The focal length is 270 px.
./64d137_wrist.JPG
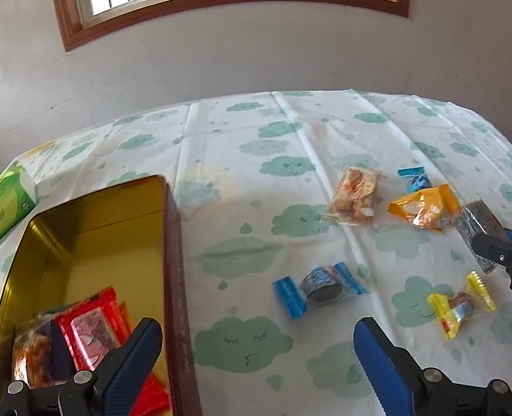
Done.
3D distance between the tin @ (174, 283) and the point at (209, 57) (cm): 110.2
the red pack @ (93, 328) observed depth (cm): 13.5
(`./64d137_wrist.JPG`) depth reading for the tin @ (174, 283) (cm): 17.6
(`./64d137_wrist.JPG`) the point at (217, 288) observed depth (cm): 21.0
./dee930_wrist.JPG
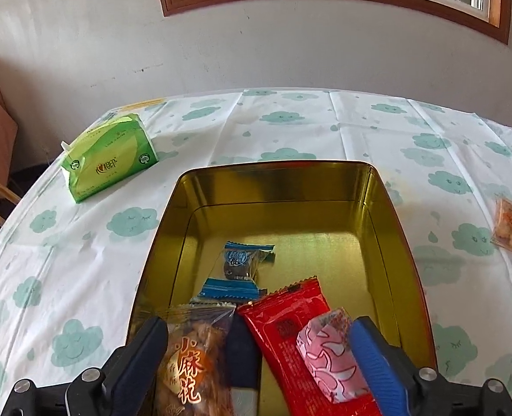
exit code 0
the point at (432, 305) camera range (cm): 17.0
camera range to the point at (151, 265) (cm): 17.2
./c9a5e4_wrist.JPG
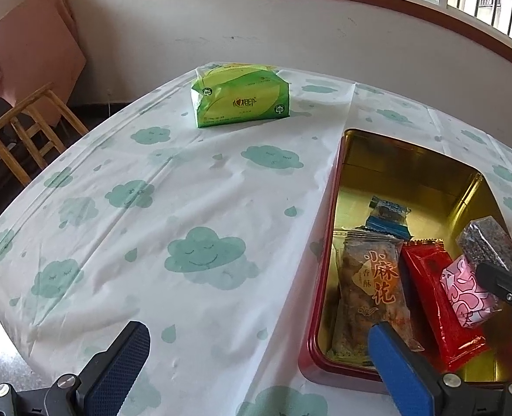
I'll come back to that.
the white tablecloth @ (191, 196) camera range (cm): 26.6
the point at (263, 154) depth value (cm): 31.5
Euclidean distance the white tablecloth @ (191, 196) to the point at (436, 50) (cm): 119.8
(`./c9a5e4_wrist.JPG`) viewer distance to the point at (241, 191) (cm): 26.9
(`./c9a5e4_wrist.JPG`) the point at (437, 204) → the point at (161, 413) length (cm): 33.2
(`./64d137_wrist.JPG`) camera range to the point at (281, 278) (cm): 20.7
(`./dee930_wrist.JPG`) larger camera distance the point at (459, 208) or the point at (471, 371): point at (459, 208)
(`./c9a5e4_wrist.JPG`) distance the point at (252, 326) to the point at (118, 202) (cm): 19.6
